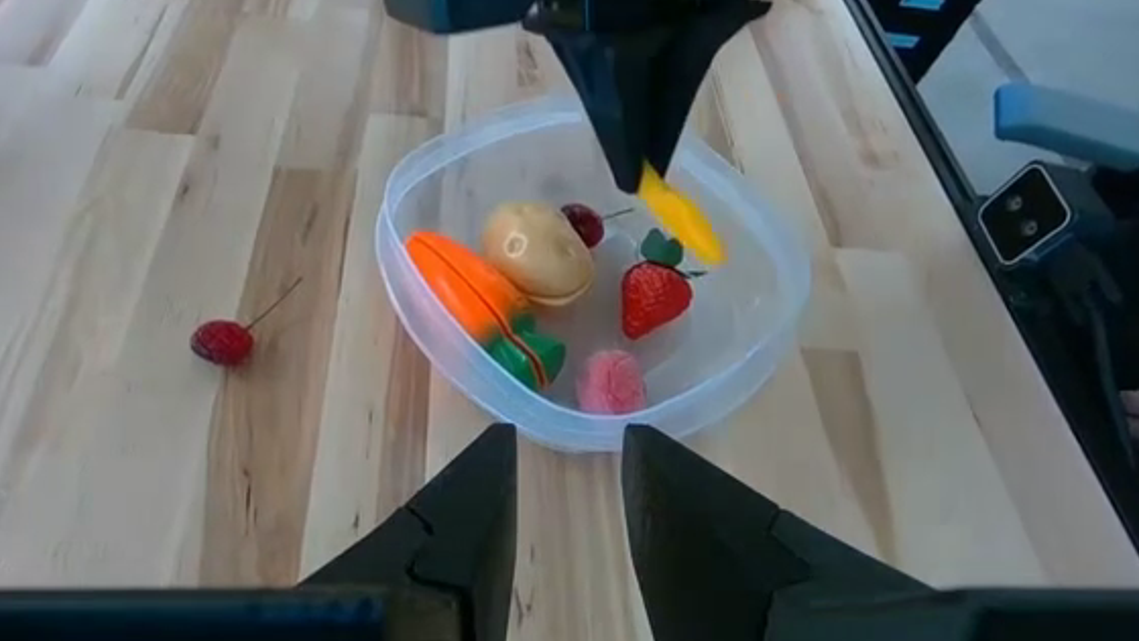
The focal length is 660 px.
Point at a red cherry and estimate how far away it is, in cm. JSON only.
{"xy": [220, 338], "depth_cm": 27.9}
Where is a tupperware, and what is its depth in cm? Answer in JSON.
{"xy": [523, 155], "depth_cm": 37.9}
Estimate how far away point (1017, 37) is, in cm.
245.2
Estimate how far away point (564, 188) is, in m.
0.368
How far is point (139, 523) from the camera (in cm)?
24.5
